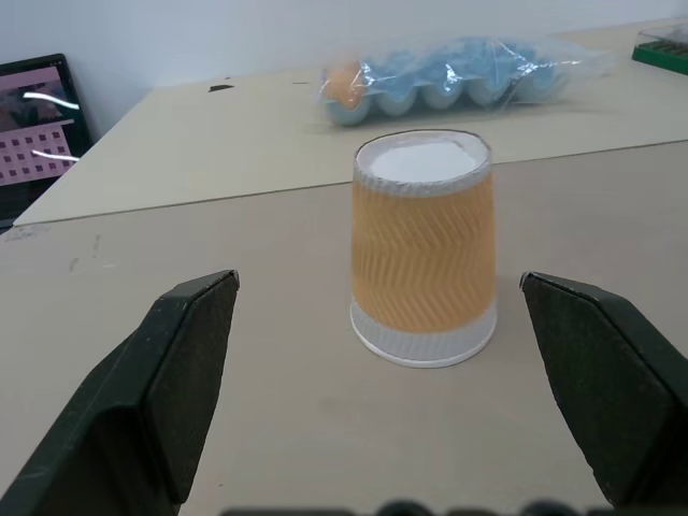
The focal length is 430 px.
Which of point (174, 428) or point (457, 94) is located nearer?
point (174, 428)

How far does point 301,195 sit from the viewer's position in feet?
1.11

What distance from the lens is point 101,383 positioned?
0.06 meters

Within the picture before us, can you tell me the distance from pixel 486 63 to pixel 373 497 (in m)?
0.41

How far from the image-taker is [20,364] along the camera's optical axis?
21.9 cm

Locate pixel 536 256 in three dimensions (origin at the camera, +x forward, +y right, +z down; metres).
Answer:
(0.244, 0.111, -0.003)

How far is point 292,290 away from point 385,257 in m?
0.08

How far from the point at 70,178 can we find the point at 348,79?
0.981 feet

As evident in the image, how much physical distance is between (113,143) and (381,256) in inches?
17.96

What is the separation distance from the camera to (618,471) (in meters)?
0.07

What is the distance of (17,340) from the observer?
0.24 m

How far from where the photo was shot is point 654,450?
0.205 ft

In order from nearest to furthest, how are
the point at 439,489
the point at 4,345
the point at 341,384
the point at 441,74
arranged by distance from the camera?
1. the point at 439,489
2. the point at 341,384
3. the point at 4,345
4. the point at 441,74

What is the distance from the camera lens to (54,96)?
0.66 m

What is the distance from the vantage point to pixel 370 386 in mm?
187

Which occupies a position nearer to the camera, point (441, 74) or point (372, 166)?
point (372, 166)

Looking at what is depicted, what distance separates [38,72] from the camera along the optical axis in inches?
25.12

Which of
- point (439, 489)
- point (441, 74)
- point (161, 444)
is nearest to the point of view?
point (161, 444)

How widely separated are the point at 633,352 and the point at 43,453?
86 millimetres

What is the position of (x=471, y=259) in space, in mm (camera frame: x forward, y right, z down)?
(172, 51, -1)

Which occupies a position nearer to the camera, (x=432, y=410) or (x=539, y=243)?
(x=432, y=410)

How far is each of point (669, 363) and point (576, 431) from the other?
0.03 metres

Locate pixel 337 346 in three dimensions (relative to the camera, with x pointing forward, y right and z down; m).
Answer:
(0.208, -0.004, 0.042)
